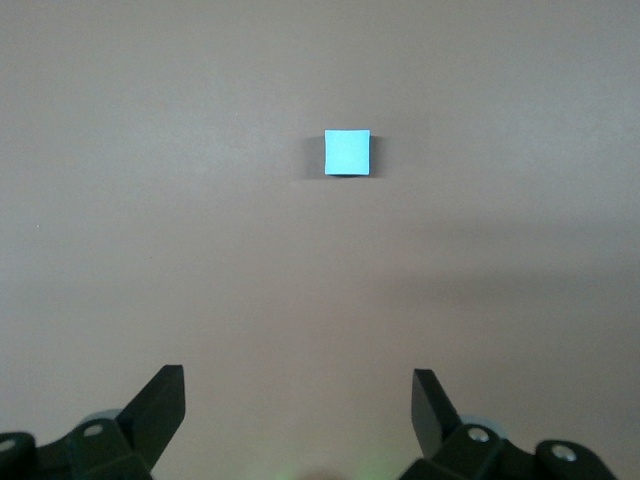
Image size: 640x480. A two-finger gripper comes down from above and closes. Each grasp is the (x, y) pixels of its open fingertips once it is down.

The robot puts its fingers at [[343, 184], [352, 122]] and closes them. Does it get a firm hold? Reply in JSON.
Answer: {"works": true}

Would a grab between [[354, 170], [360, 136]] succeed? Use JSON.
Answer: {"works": false, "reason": "too_narrow"}

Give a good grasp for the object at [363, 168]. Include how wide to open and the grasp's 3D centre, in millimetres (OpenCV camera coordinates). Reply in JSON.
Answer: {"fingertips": [[320, 153], [373, 154]], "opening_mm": 77, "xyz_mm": [34, -130, 556]}

